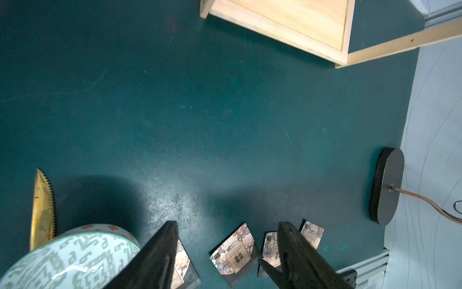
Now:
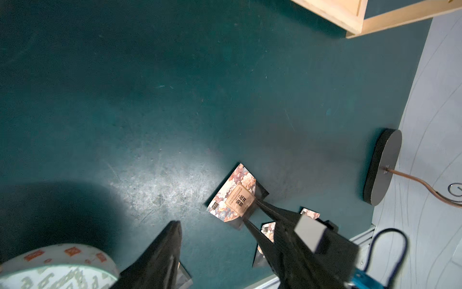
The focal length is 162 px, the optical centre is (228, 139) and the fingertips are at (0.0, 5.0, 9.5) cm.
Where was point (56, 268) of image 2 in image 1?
[104, 234]
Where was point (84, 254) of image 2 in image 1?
[120, 231]
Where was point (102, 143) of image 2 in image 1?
[137, 148]
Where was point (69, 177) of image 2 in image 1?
[112, 173]
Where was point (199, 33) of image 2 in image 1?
[213, 67]
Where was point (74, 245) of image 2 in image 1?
[113, 225]
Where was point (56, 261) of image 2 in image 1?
[103, 231]
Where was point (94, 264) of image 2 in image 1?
[128, 238]
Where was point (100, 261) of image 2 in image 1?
[131, 238]
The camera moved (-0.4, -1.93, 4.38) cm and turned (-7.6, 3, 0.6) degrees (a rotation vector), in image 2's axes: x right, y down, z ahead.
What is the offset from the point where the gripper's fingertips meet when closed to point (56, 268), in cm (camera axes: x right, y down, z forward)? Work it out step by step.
Match in image 1: (104, 234)
Lens distortion: small
Corrected for the turn = (104, 234) rotated by (7.6, -3, -0.6) degrees = (100, 211)
Shift in y = 211 − 268 = -57 px
Pixels from centre = 211 − 139 = 72 px
Depth = (focal length × move down − pixels from centre × move ahead) ÷ shift = (162 × (-1.93) − 72 × 4.38) ÷ (-57) = (-312.66 − 315.36) ÷ (-57) = -628.02 ÷ (-57) = 11.0 cm
Right of the camera ≈ -11.7 cm
Down from the camera ≈ 8.2 cm
From the fingertips = (right, down, depth) − fingertips = (-11.7, 8.2, 11.0) − (0.0, 5.0, 9.5) = (-11.7, 3.2, 1.5) cm
Would the fingertips close on that exact spot? no
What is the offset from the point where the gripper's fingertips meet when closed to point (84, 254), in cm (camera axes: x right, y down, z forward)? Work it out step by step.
Match in image 1: (120, 231)
Lens distortion: small
Corrected for the turn = (120, 231) rotated by (7.6, -3, -0.6) degrees = (116, 208)
Shift in y = 208 − 254 = -46 px
Pixels from centre = 208 − 139 = 69 px
Depth = (focal length × move down − pixels from centre × move ahead) ÷ shift = (162 × (-1.93) − 69 × 4.38) ÷ (-46) = (-312.66 − 302.22) ÷ (-46) = -614.88 ÷ (-46) = 13.4 cm
Right of the camera ≈ -12.0 cm
Down from the camera ≈ 8.9 cm
From the fingertips = (right, down, depth) − fingertips = (-12.0, 8.9, 13.4) − (0.0, 5.0, 9.5) = (-12.0, 3.9, 3.9) cm
Would the fingertips close on that exact spot? no
